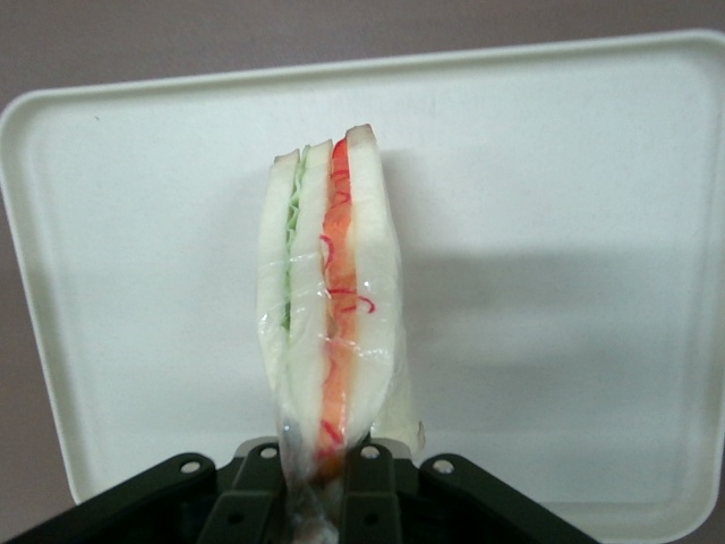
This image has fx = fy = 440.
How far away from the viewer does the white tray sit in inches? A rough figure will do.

Around 9 inches.

